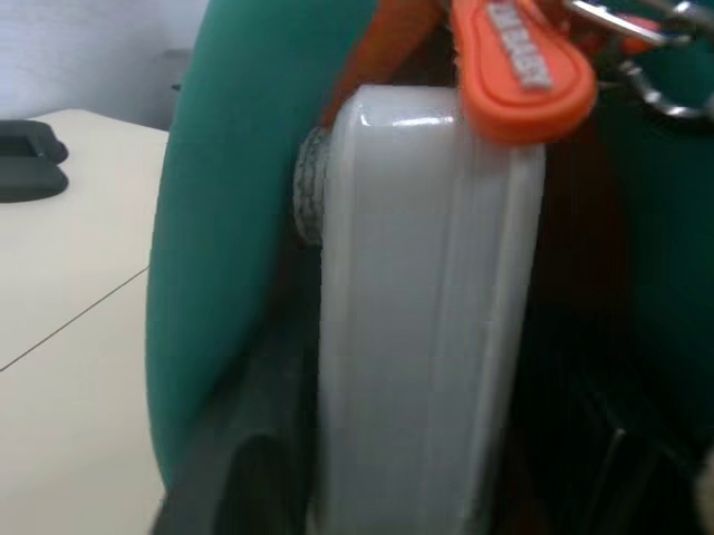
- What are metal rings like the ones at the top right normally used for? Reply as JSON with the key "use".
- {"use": "holding or linking things together, such as keys or tags"}
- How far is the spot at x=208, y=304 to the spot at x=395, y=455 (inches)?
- About 1.3 inches
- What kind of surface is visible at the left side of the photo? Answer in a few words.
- A pale, cream-coloured flat surface
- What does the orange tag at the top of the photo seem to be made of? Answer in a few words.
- Rubber or soft plastic
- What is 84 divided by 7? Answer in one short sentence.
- 84 divided by 7 is 12.
